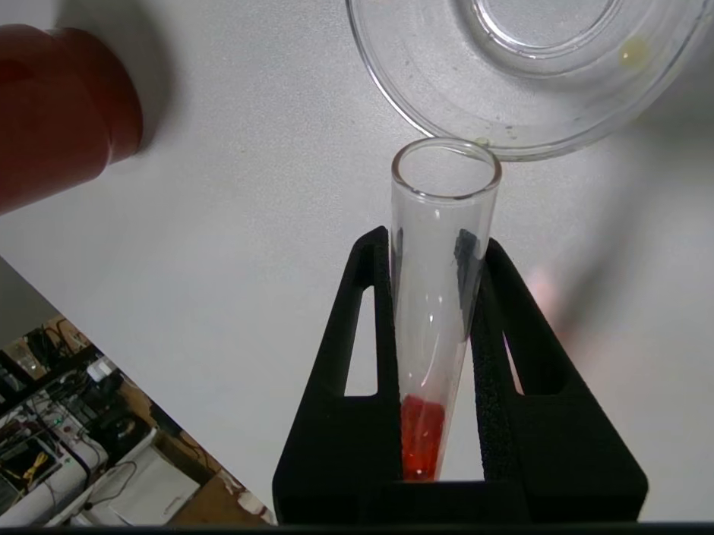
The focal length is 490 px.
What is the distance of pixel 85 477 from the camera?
2394mm

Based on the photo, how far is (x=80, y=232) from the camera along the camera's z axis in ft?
1.237

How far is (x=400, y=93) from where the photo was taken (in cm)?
14.4

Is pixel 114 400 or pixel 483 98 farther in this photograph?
pixel 114 400

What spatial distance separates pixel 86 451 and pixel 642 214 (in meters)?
2.838

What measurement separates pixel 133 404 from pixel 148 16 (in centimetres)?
275.6

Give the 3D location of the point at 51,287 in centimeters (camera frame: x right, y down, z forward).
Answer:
(-27.5, 1.8, 45.7)

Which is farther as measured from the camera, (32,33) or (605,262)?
(32,33)

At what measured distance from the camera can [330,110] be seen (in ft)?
0.682

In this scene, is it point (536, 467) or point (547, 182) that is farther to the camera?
point (547, 182)

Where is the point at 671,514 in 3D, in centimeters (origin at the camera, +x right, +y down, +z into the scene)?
(14.3, 11.2, 21.2)

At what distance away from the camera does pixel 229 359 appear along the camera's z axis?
13.92 inches

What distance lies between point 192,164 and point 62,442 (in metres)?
2.669

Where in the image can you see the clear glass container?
[529,77]

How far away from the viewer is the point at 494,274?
112 mm

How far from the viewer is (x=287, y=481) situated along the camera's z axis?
0.069m

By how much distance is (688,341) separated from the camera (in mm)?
172

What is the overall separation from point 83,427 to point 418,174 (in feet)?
9.407
